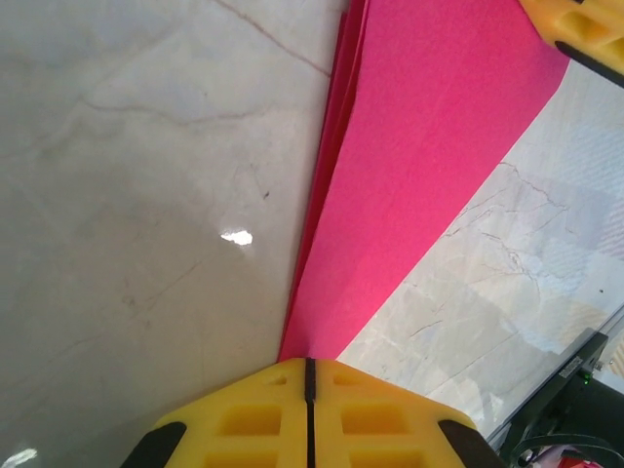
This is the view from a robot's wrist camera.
**Does the end effector need a leftward or rightward shift to align with the plane at (x=419, y=146)?**
right

**vertical offset of the plane at (x=419, y=146) from the tool axis in the tool frame in cm?**
up by 5.2 cm

**Is the plane at (x=419, y=146) still farther away than 4 cm along the line the tool tip is pointing? Reply YES or NO.**
NO

